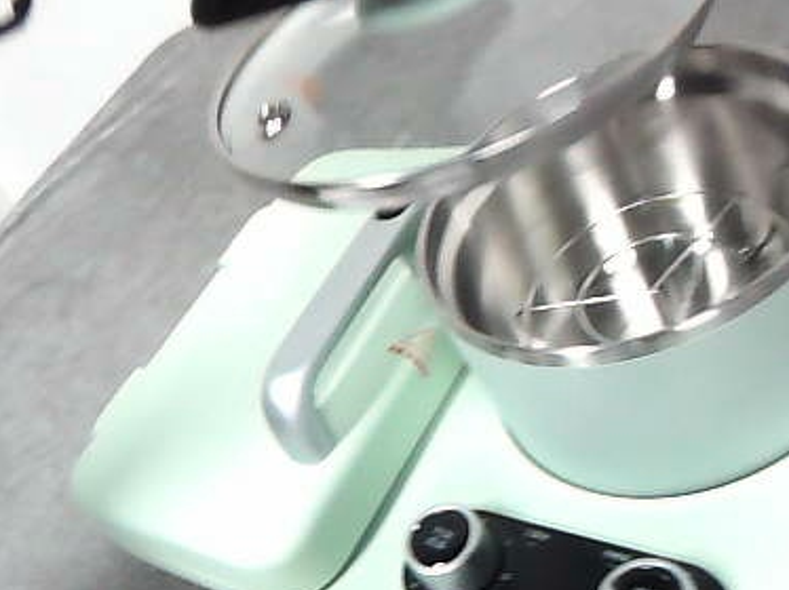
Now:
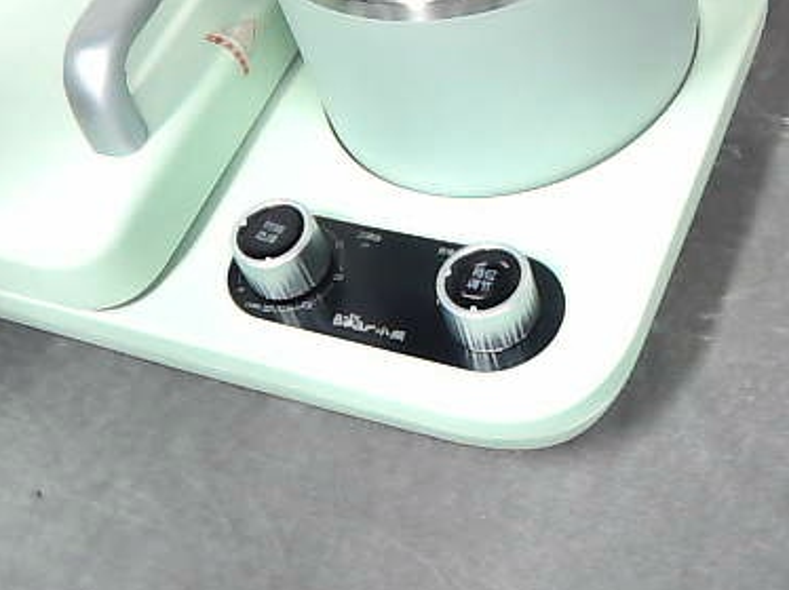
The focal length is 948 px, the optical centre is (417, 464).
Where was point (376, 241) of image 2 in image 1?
[543, 539]
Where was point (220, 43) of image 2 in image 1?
[401, 353]
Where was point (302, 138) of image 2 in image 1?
[475, 431]
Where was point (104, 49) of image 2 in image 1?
[297, 374]
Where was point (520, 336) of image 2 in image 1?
out of view
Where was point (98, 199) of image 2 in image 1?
[290, 504]
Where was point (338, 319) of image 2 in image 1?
out of view
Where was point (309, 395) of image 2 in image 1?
out of view
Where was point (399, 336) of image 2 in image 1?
out of view
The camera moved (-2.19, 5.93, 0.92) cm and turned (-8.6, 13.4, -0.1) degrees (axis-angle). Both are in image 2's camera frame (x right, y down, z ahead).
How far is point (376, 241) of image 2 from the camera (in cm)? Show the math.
Same point in image 1: (543, 539)
Lens distortion: small
Corrected for the turn = (543, 539) rotated by (8.6, -13.4, 0.1) degrees = (320, 396)
Parallax in y = 396 - 241 = 155 px
Pixels from centre = 396 - 464 = -68 px
Depth = (focal length × move down - pixels from centre × move ahead) / parallax = (948 × 5.93 - (-68) × 0.92) / 155 = (5621.64 - (-62.56)) / 155 = 5684.2 / 155 = 36.7 cm
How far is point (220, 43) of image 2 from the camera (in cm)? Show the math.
Same point in image 1: (401, 353)
Lens distortion: small
Corrected for the turn = (401, 353) rotated by (8.6, -13.4, 0.1) degrees = (170, 198)
Parallax in y = 198 - 43 = 155 px
Pixels from centre = 198 - 464 = -266 px
Depth = (focal length × move down - pixels from centre × move ahead) / parallax = (948 × 5.93 - (-266) × 0.92) / 155 = (5621.64 - (-244.72)) / 155 = 5866.36 / 155 = 37.8 cm
